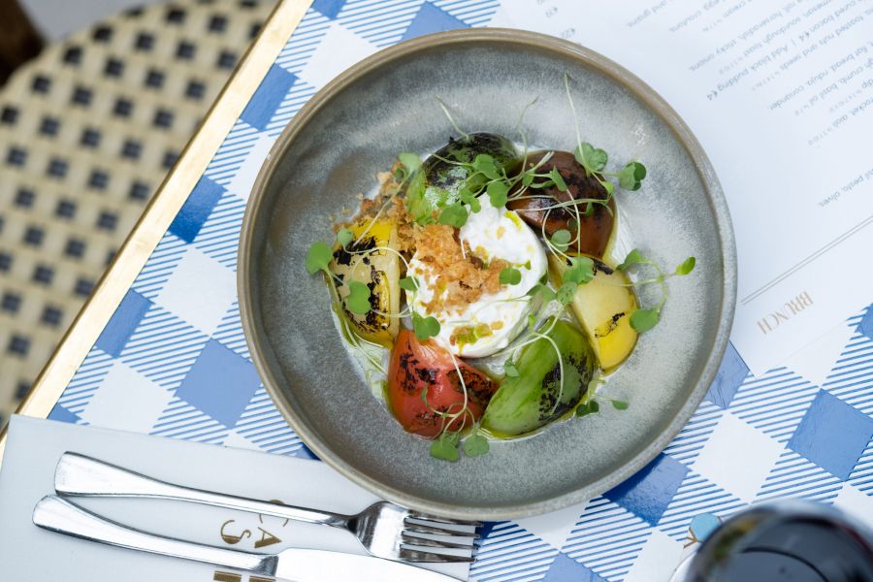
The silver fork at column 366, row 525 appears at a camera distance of fifty-seven centimetres.
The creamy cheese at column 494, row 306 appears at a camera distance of fifty-five centimetres.
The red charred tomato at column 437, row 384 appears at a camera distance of fifty-four centimetres.
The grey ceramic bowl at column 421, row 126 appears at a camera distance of fifty-eight centimetres.
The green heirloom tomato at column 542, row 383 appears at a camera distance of fifty-four centimetres.
